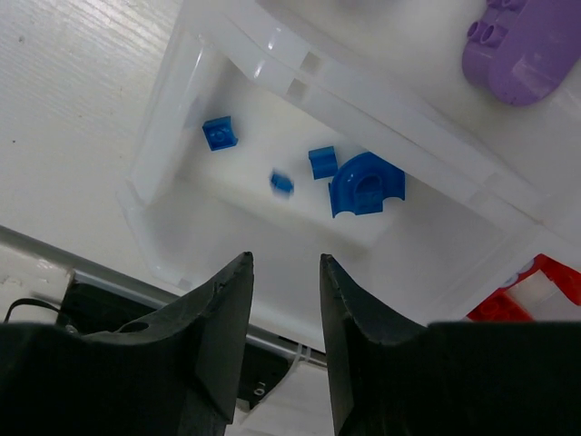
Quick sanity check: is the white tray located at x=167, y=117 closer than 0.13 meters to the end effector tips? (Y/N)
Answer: Y
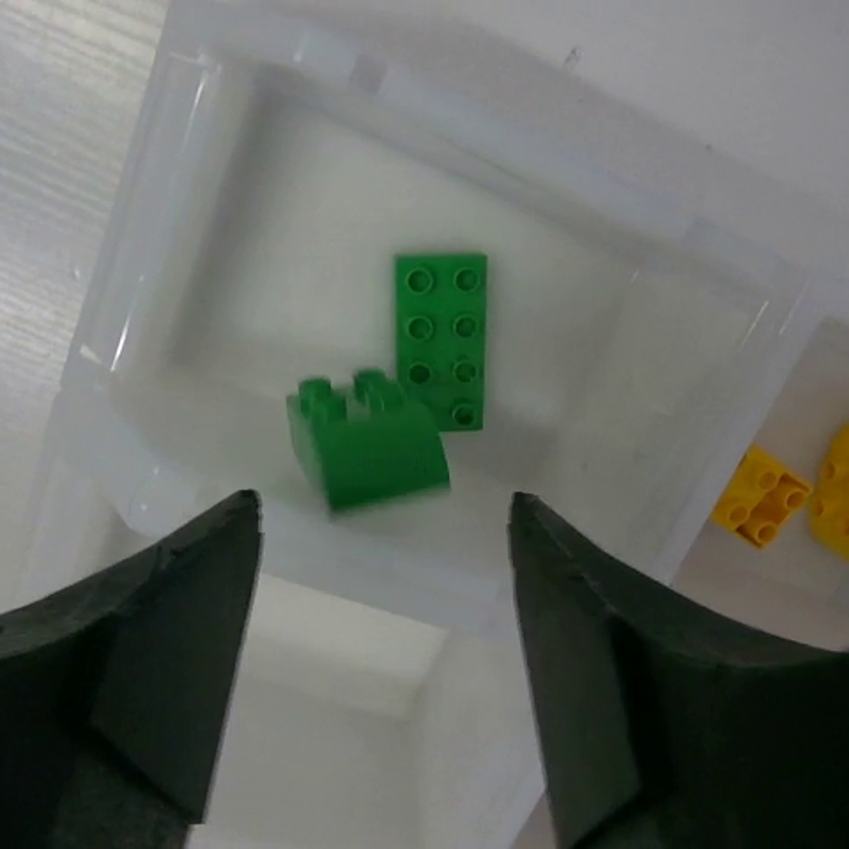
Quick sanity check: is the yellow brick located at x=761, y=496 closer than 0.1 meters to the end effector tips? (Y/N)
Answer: N
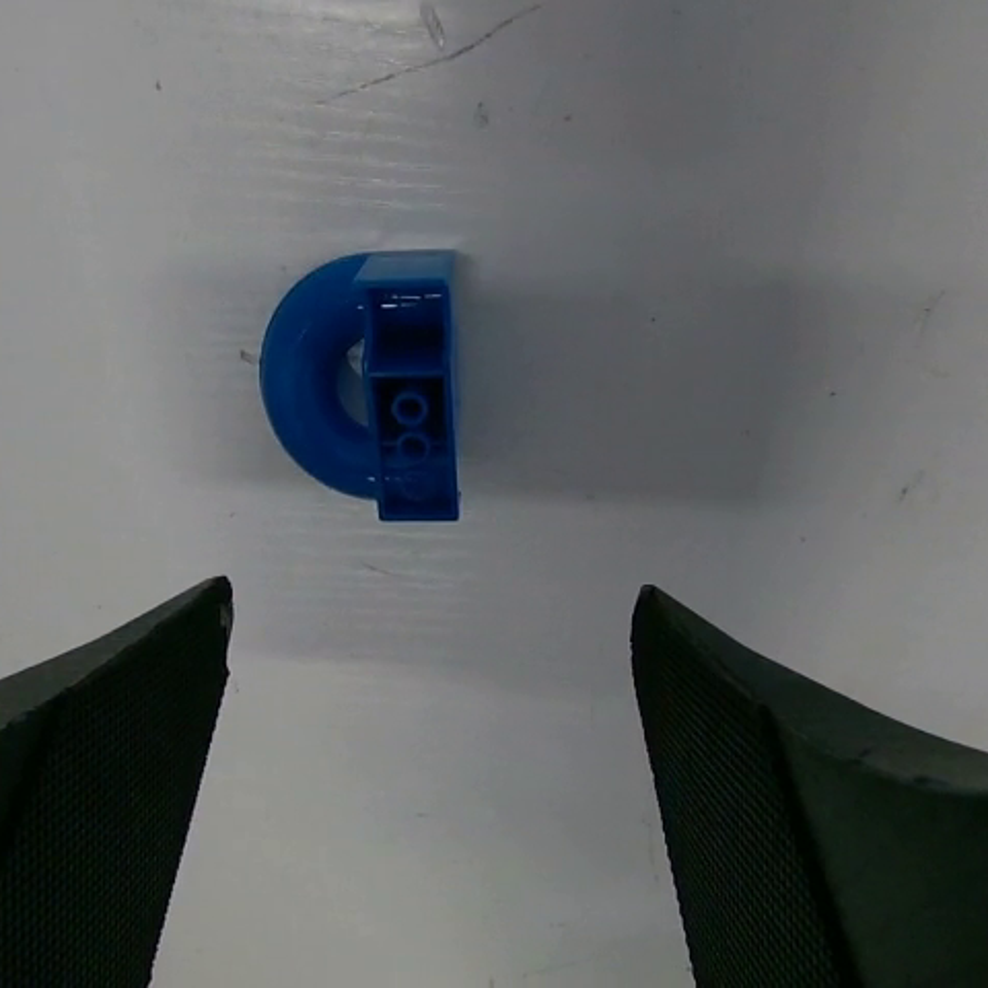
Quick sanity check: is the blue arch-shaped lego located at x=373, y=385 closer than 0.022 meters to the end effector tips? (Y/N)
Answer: N
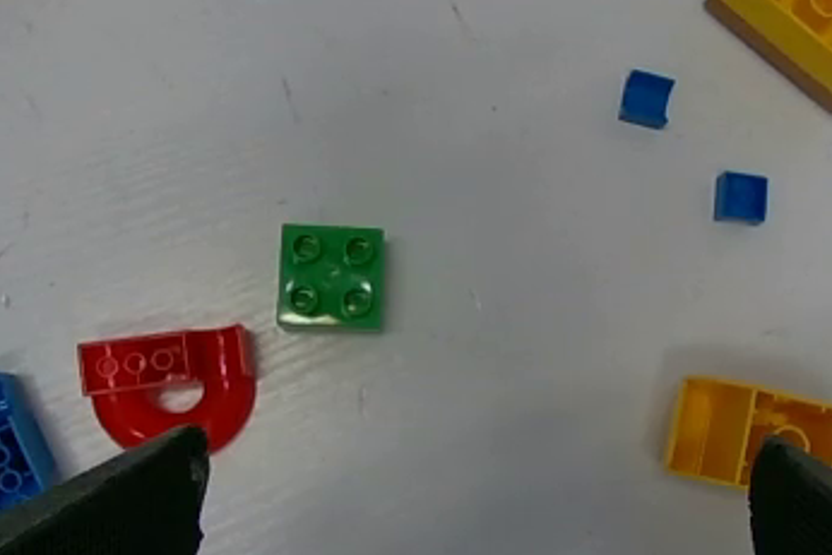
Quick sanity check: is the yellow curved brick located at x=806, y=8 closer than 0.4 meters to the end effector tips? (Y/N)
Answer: Y
